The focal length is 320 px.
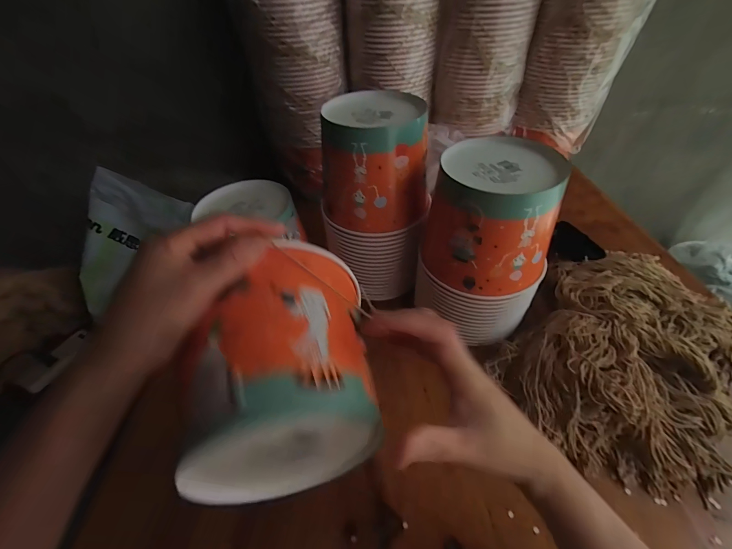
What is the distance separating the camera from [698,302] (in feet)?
1.399

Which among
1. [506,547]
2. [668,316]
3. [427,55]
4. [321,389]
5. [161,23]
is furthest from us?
[161,23]

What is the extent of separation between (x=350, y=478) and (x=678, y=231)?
1.227 m

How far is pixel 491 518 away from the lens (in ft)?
1.063

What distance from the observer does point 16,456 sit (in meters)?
0.186

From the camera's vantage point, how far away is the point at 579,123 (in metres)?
0.610

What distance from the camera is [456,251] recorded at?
14.29 inches

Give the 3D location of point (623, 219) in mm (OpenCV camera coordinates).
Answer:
(503, -108, 622)

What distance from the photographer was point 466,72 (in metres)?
0.550

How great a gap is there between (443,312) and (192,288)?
322 millimetres

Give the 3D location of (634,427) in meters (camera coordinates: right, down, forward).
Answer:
(0.282, 0.161, 0.335)

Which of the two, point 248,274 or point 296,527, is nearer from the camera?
point 248,274

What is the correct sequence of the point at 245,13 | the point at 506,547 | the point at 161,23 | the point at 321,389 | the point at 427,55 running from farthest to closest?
the point at 161,23 > the point at 427,55 > the point at 245,13 > the point at 506,547 > the point at 321,389

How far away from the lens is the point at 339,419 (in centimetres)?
21.3

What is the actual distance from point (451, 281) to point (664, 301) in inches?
11.21

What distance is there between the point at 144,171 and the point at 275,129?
389mm

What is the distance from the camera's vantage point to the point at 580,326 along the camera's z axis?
0.388 metres

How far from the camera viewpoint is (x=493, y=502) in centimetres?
33.1

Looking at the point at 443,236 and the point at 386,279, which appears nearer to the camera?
the point at 443,236

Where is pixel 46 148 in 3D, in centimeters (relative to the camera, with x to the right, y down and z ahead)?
(-89.4, -35.4, 88.8)

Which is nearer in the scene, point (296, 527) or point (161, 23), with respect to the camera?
point (296, 527)

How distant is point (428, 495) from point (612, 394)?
0.721 feet

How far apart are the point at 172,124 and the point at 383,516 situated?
0.898 metres
